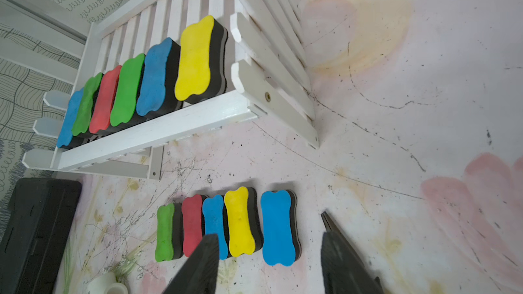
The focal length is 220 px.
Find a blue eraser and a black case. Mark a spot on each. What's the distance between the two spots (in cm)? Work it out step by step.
Blue eraser: at (282, 247), depth ≈ 23.2 cm
Black case: at (15, 287), depth ≈ 39.6 cm
Gap across the image ≈ 49.8 cm
Depth gap = 39.6 - 23.2 = 16.4 cm
Distance = √(gap across the image² + depth gap²) = √(49.8² + 16.4²) = 52.4 cm
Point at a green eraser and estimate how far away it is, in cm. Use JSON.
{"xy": [169, 236], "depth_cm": 30.9}
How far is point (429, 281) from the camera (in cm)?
18.6
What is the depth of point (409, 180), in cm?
21.3
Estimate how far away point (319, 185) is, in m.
0.252
